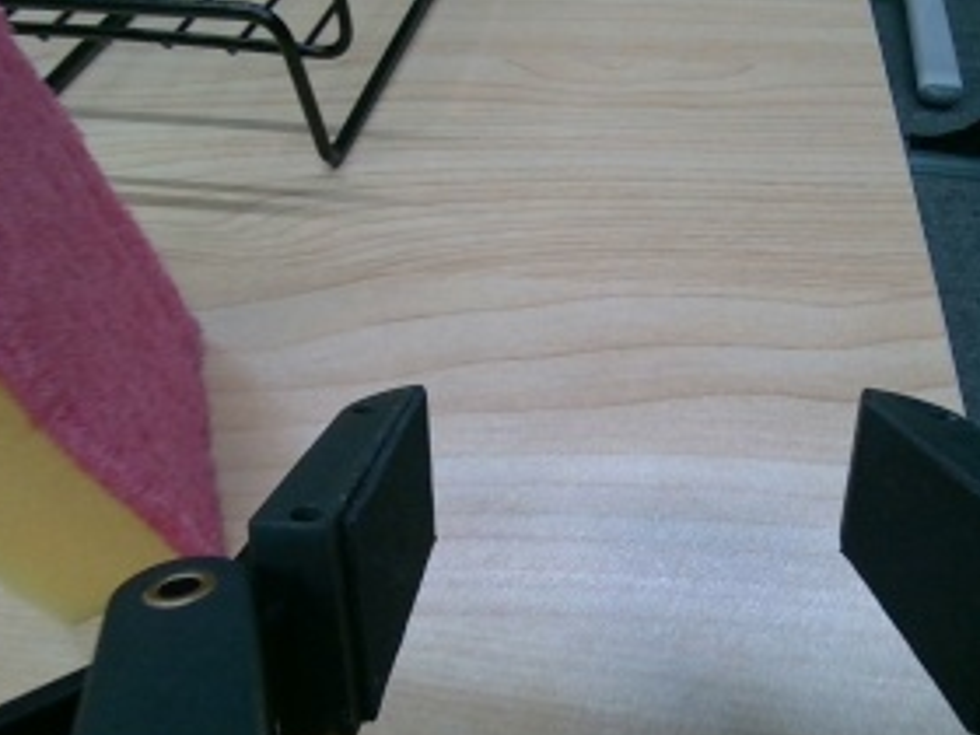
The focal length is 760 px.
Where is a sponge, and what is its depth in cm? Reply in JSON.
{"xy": [22, 432], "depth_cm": 10.2}
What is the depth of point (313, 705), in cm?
7.1
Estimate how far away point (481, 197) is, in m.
0.203
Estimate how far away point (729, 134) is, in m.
0.214
